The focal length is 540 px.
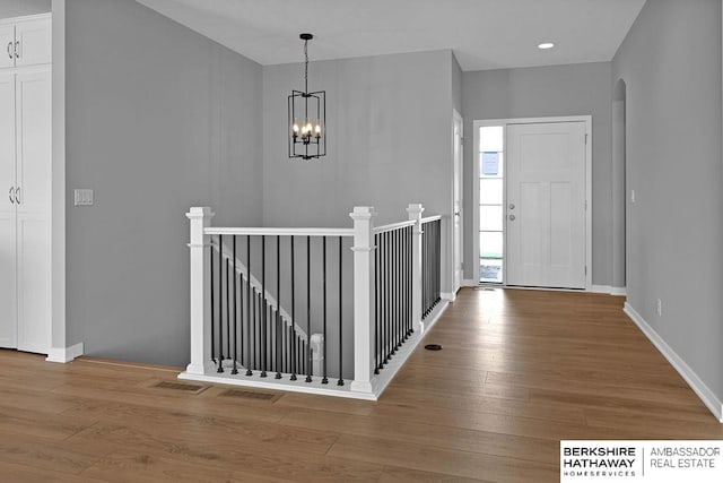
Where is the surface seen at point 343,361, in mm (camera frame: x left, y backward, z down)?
(206, -6387, 1410)

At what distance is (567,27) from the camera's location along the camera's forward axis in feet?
17.0

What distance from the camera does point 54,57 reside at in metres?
3.71

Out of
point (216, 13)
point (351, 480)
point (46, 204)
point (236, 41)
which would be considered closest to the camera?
point (351, 480)

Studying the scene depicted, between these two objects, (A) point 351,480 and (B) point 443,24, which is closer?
(A) point 351,480

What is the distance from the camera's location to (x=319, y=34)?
540cm

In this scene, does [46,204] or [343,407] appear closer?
[343,407]

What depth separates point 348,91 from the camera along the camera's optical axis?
6.30m

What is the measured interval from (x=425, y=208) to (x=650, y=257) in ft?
7.80

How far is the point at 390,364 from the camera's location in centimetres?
354

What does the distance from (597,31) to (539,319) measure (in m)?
2.85

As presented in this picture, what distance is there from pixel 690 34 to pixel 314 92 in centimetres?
415

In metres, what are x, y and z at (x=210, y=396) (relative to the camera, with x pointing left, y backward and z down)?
(0.84, -3.01, 0.86)

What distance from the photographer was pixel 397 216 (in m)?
6.17

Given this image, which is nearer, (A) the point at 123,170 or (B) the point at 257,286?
(A) the point at 123,170

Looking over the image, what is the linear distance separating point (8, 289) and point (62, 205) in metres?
0.92

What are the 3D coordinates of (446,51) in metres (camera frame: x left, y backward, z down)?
(-0.92, -5.87, -2.05)

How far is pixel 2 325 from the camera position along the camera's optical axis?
13.4ft

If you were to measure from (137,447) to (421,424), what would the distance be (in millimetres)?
1302

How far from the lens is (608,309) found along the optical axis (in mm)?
5520

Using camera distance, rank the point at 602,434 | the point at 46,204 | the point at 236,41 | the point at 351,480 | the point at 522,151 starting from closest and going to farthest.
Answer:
the point at 351,480, the point at 602,434, the point at 46,204, the point at 236,41, the point at 522,151

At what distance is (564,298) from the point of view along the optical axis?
6.20 m

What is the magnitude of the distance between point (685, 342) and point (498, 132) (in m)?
4.12
